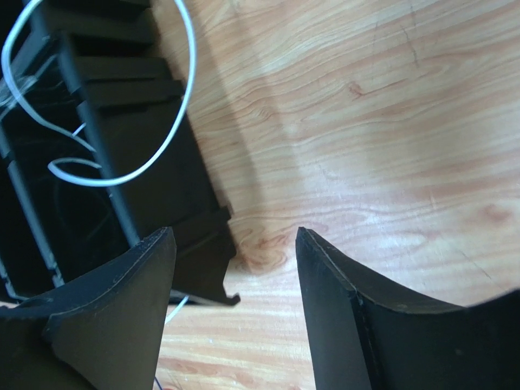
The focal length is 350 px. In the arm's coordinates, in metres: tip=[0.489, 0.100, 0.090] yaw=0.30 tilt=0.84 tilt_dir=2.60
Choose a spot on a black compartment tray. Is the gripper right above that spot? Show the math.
Black compartment tray: at (162, 195)
Going straight down, the gripper lands at: (307, 194)
Gap right in the picture: about -0.064 m
Gap up in the picture: about 0.002 m
Picture right, in the arm's axes = (cos(yaw), sin(yaw)) = (cos(0.30), sin(0.30)) = (0.955, 0.296)
Picture up, in the arm's axes = (-sin(yaw), cos(yaw)) = (-0.296, 0.955)
Move = gap right * picture right + gap up * picture up = -0.064 * (0.955, 0.296) + 0.002 * (-0.296, 0.955) = (-0.062, -0.017) m
New position = tip + move = (0.489, 0.100) + (-0.062, -0.017) = (0.427, 0.083) m
Distance to move = sqrt((-0.062)^2 + (-0.017)^2) = 0.064 m
Lined up (within 0.02 m)? 0.064 >= 0.02, so no
